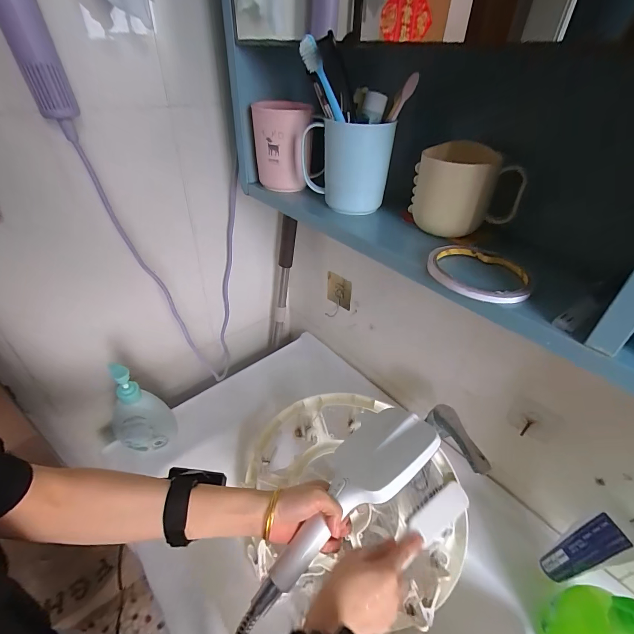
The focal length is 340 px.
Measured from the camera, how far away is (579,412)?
42.1 cm

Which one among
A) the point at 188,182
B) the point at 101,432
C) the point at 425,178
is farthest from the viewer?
the point at 101,432

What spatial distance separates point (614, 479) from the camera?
1.339ft

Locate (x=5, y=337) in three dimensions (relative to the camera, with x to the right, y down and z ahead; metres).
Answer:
(-0.462, 0.031, 0.502)

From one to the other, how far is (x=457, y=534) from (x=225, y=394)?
48.8 cm

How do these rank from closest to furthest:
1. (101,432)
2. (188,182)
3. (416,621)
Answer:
(416,621), (188,182), (101,432)

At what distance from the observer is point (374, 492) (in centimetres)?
38.0

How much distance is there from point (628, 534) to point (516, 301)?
0.937 ft

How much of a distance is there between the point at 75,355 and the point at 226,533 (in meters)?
0.40

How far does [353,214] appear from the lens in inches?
16.26

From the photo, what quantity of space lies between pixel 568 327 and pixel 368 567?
31.7 centimetres

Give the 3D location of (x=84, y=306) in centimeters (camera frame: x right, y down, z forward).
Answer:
(-37.4, -1.8, 54.3)

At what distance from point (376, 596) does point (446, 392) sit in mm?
317

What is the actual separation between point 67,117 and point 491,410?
66.5 centimetres

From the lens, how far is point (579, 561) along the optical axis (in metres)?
0.40

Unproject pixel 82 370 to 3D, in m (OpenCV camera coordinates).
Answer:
(-0.400, 0.091, 0.576)

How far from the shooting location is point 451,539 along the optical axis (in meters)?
0.49

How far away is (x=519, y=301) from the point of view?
0.28m

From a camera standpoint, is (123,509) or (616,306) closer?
(616,306)

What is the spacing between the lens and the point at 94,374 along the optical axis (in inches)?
23.29

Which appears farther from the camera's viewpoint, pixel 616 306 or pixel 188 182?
pixel 188 182

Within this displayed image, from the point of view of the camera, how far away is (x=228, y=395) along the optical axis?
72.7 centimetres

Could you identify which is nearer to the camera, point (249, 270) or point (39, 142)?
point (39, 142)
